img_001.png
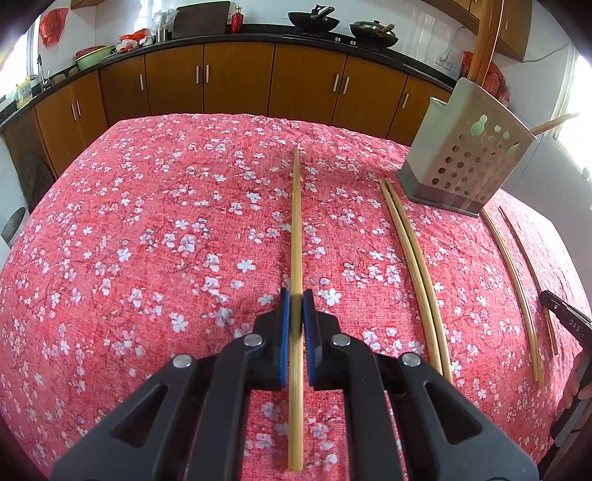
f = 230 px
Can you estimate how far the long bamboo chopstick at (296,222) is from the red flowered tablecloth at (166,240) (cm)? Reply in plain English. Straight-line distance, the red flowered tablecloth at (166,240) to the long bamboo chopstick at (296,222): 9.4 centimetres.
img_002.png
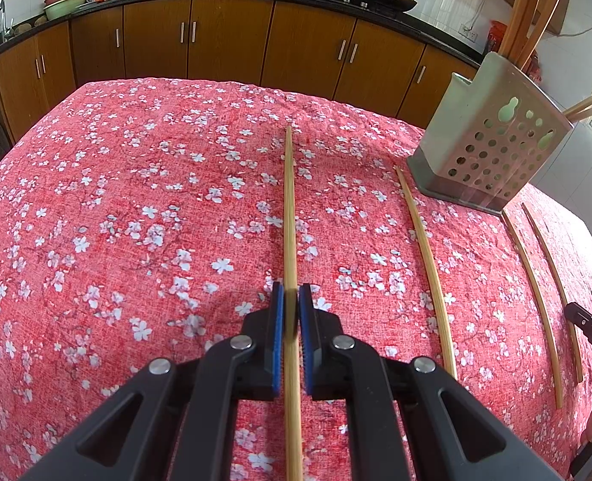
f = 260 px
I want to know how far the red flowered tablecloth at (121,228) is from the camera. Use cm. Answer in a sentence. The red flowered tablecloth at (121,228) appears at a camera distance of 13.1 centimetres.
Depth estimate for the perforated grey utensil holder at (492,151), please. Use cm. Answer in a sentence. From the viewpoint of this photo, the perforated grey utensil holder at (492,151) is 16.9 centimetres away.
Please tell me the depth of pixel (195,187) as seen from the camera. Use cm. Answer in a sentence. The camera is separated from pixel (195,187) by 16.2 centimetres.
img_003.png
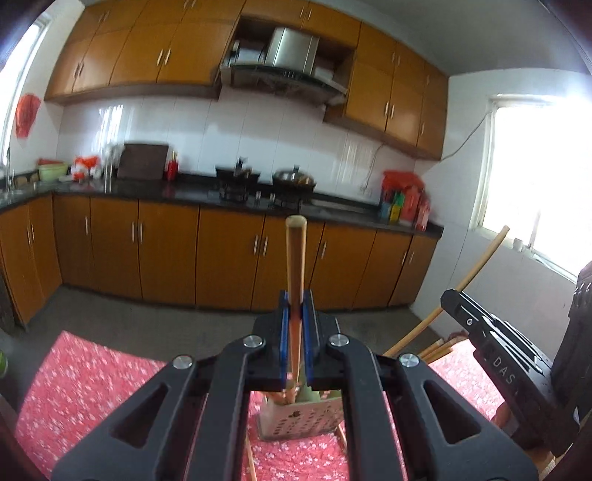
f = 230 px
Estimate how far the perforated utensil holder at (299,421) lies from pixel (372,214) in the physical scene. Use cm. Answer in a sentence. The straight-line distance between pixel (372,214) and the perforated utensil holder at (299,421) is 196.4 centimetres.
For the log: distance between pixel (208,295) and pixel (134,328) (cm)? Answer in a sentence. Measured point to point, pixel (208,295) and pixel (134,328) are 54.9 centimetres apart.
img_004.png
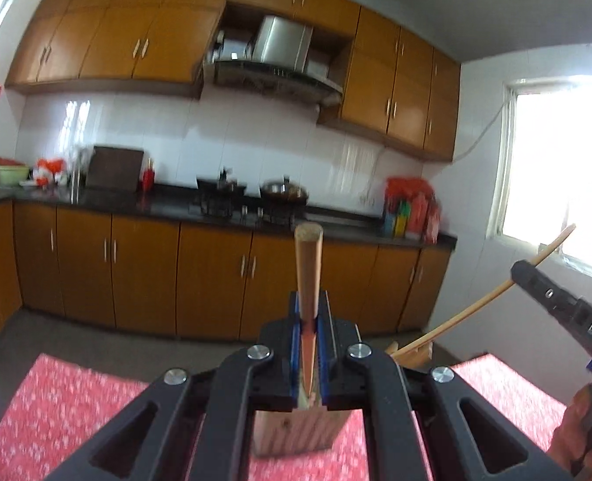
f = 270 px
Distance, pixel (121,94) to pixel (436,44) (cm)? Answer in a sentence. The real-world distance between pixel (121,94) and pixel (436,44) is approximately 253.0 centimetres.
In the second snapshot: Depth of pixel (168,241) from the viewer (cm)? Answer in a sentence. The camera depth at pixel (168,241) is 13.4 centimetres.
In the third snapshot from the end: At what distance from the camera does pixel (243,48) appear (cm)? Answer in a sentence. From where the picture was taken, pixel (243,48) is about 96.0 centimetres away.
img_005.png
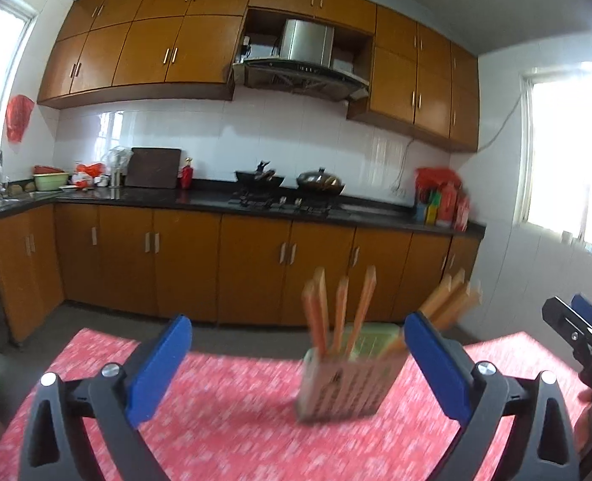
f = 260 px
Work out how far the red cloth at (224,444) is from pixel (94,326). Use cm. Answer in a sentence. As the crow flies, the red cloth at (224,444) to pixel (94,326) is 146.8 centimetres.
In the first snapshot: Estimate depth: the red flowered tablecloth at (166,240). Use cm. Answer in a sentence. The camera is separated from the red flowered tablecloth at (166,240) by 14.0 centimetres.
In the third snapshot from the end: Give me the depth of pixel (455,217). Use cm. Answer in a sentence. The camera's distance to pixel (455,217) comes out to 160.9 centimetres.
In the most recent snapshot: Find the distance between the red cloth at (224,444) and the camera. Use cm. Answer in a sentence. The red cloth at (224,444) lies at roughly 24.9 centimetres from the camera.
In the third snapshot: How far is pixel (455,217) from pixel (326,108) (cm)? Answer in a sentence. As the crow flies, pixel (455,217) to pixel (326,108) is 144.2 centimetres.
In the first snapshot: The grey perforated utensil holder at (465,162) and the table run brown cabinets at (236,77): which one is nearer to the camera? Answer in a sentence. Of the two, the grey perforated utensil holder at (465,162) and the table run brown cabinets at (236,77), the one nearest the camera is the grey perforated utensil holder.
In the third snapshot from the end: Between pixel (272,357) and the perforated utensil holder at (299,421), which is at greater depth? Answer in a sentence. Given pixel (272,357) and the perforated utensil holder at (299,421), the farther one from the lens is the perforated utensil holder at (299,421).
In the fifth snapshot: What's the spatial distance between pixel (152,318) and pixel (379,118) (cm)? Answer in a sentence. In the real scene, pixel (152,318) and pixel (379,118) are separated by 205.0 centimetres, point to point.
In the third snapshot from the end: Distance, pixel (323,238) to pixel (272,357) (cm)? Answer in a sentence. The 3D distance between pixel (323,238) and pixel (272,357) comes to 137.7 centimetres.
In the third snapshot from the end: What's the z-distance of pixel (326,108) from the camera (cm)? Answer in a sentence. From the look of it, pixel (326,108) is 165.5 centimetres from the camera.
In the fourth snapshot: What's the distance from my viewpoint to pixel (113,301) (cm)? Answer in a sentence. The z-distance from the camera to pixel (113,301) is 121.6 centimetres.
